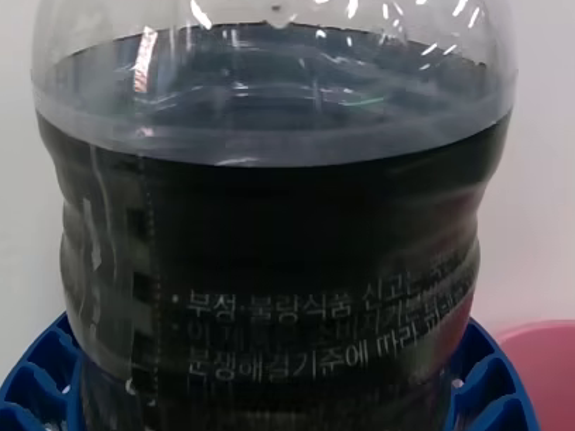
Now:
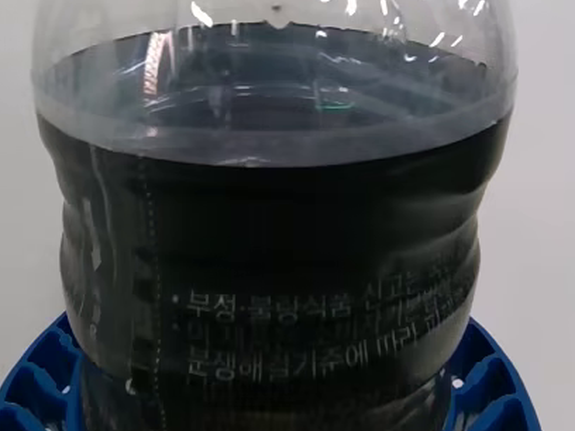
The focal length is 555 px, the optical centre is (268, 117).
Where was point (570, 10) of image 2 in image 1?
out of view
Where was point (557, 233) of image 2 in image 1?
out of view
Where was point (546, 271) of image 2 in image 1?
out of view
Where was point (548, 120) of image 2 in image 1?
out of view
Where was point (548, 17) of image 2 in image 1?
out of view
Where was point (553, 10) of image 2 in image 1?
out of view
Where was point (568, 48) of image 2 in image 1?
out of view
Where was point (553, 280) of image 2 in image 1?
out of view
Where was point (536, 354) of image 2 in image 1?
out of view
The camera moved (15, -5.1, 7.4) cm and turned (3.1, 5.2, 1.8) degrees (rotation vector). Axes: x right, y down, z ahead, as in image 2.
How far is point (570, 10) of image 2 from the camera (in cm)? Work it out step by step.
In image 1: out of view, so can't triangulate
Depth: about 27.5 cm
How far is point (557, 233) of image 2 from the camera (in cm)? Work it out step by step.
In image 1: out of view, so can't triangulate
Depth: about 29.4 cm
